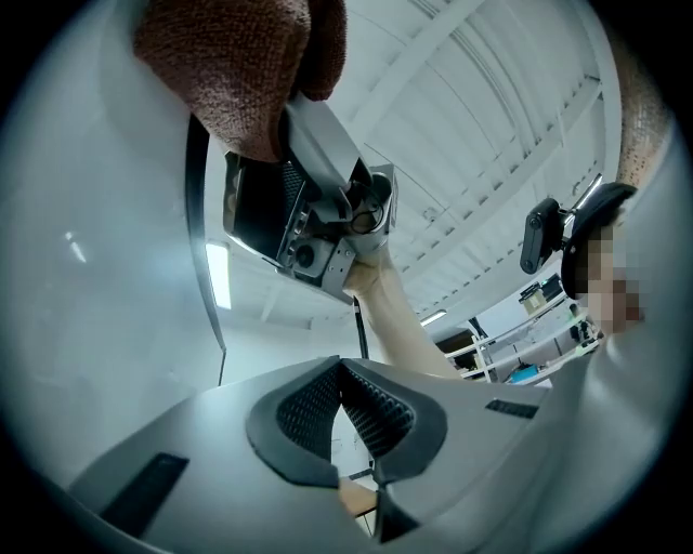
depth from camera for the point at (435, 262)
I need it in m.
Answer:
1.766
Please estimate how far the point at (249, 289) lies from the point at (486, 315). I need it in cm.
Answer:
686.3
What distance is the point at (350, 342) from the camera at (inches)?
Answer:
123.5
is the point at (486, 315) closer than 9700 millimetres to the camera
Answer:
Yep
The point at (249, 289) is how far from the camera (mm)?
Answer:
2204
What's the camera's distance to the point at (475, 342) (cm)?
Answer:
211.8
